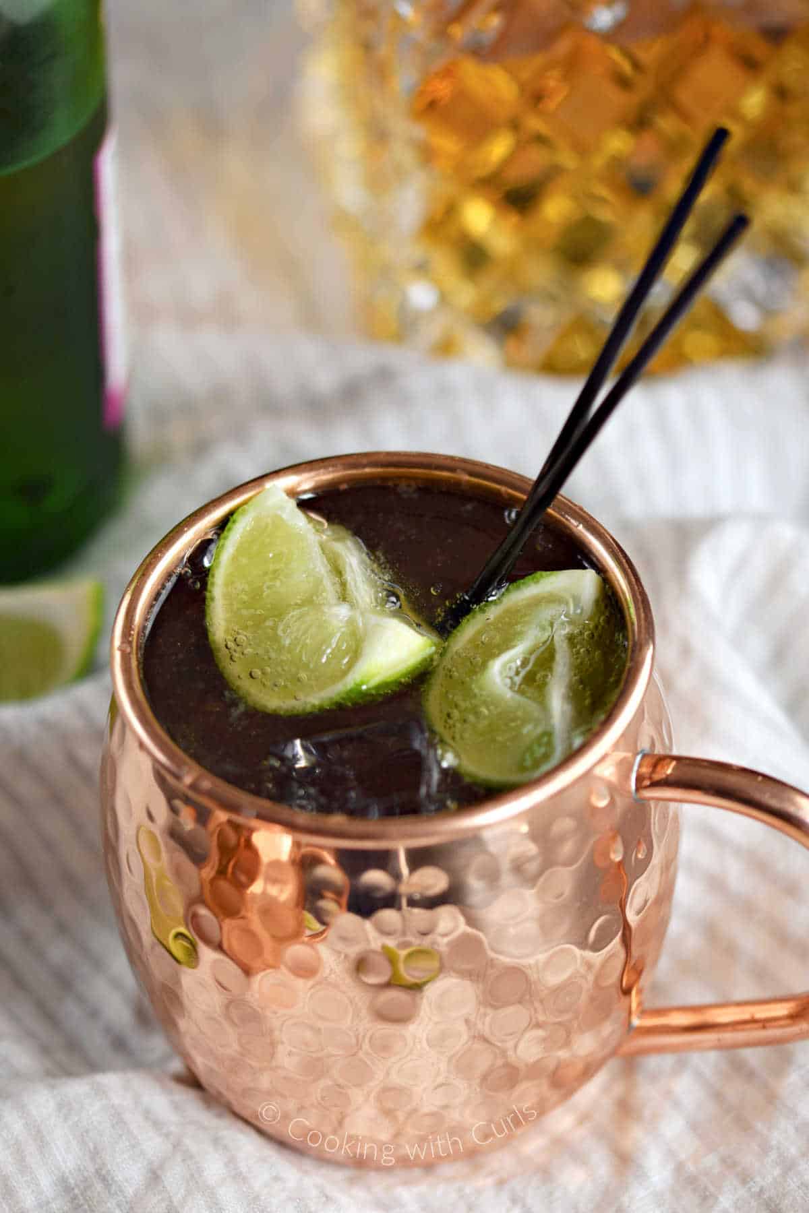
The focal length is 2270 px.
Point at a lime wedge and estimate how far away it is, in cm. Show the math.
Position in the image: (303, 612)
Edges: (223, 535), (393, 688)
Apparent size = √((393 − 223)² + (688 − 535)²) = 229 px
Physical size ≈ 3.6 cm
Distance from the camera = focal length × physical size / apparent size = 2270 × 3.6 / 229 = 35.7 cm
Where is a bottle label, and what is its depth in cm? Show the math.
Position in the image: (110, 285)
Edges: (108, 130), (115, 426)
Apparent size = √((115 − 108)² + (426 − 130)²) = 296 px
Physical size ≈ 6.4 cm
Distance from the camera = focal length × physical size / apparent size = 2270 × 6.4 / 296 = 49.1 cm
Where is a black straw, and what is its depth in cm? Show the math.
Position in the image: (590, 432)
Edges: (444, 632), (742, 218)
Apparent size = √((742 − 444)² + (632 − 218)²) = 510 px
Physical size ≈ 7.8 cm
Distance from the camera = focal length × physical size / apparent size = 2270 × 7.8 / 510 = 34.7 cm
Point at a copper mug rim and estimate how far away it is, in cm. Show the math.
Position in the image: (336, 823)
Edges: (110, 666), (652, 633)
Apparent size = √((652 − 110)² + (666 − 633)²) = 543 px
Physical size ≈ 8.4 cm
Distance from the camera = focal length × physical size / apparent size = 2270 × 8.4 / 543 = 35.1 cm
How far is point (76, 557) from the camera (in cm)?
52.7
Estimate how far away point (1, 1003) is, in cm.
42.7
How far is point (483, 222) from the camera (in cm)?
54.4
